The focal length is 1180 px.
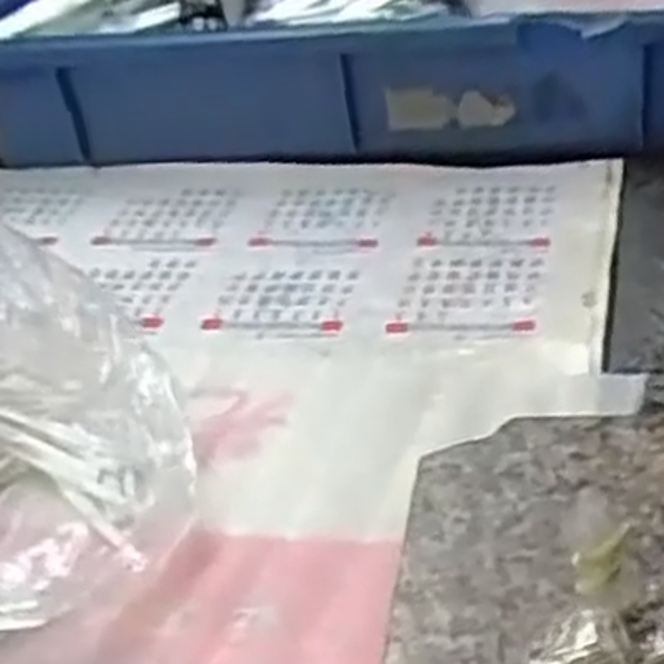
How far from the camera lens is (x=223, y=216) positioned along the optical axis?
0.609m

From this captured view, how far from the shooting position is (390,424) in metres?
0.433

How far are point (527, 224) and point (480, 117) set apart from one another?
0.075 metres

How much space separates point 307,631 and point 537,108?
32.9 cm

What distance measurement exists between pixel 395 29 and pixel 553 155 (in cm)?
10.2

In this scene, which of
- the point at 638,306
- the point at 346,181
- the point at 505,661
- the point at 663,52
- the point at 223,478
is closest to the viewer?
the point at 505,661

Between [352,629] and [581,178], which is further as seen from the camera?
[581,178]

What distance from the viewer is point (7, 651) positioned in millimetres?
368

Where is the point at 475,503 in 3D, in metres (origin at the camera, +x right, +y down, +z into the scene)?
(0.043, 0.052, 0.350)

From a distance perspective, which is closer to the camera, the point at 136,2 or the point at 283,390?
the point at 283,390

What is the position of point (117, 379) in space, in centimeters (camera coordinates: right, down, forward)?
(-7.7, 1.7, 43.6)

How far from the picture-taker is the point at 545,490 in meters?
0.350

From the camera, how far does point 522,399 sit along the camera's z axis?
1.424ft

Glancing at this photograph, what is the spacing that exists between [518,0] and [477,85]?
25.0cm

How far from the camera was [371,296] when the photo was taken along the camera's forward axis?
0.521 m

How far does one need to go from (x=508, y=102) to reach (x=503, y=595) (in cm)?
33.0

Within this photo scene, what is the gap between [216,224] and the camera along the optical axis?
23.76 inches

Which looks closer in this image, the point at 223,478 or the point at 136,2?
the point at 223,478

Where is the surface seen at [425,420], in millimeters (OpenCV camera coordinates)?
(34, 33, 432)

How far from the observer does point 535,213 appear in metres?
0.563

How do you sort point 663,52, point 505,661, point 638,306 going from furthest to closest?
point 663,52 → point 638,306 → point 505,661

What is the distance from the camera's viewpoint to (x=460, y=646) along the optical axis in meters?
0.305

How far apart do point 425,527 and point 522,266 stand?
0.203 meters
